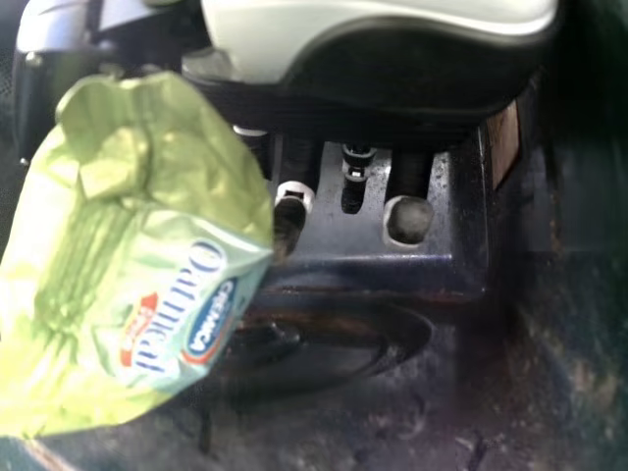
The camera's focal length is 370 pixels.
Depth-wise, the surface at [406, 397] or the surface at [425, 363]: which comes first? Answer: surface at [406, 397]
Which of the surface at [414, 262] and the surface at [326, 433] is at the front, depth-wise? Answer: surface at [326, 433]
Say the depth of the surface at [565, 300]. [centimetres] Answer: 6.9
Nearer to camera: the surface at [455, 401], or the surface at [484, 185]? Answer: surface at [455, 401]
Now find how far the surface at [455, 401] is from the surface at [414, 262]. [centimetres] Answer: 19.9
